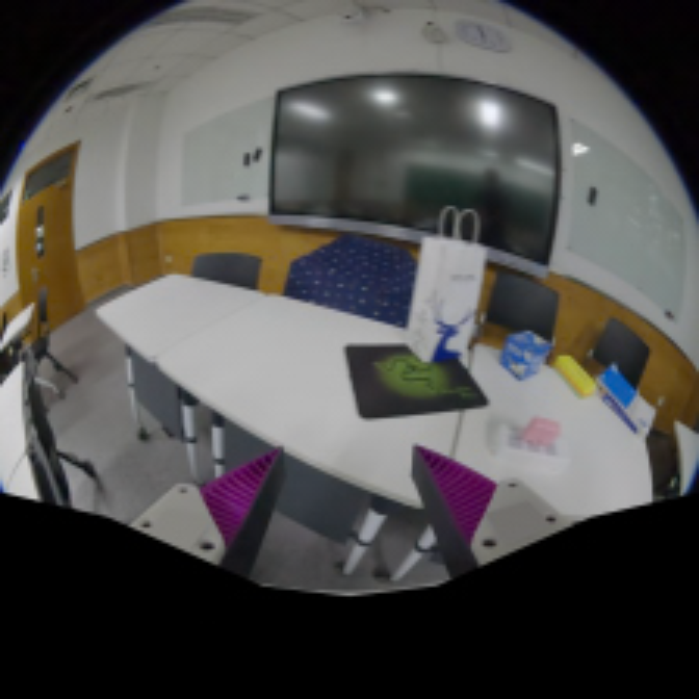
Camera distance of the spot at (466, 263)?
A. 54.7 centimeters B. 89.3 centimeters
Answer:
A
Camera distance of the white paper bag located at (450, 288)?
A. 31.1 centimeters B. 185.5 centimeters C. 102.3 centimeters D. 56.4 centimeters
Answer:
D
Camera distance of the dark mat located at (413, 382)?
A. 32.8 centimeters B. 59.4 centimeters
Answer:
B
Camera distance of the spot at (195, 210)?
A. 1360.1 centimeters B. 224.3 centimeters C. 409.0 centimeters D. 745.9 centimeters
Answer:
B
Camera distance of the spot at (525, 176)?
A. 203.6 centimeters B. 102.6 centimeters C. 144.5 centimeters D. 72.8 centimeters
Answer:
B
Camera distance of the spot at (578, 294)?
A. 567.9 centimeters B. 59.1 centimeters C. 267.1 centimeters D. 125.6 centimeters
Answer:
D
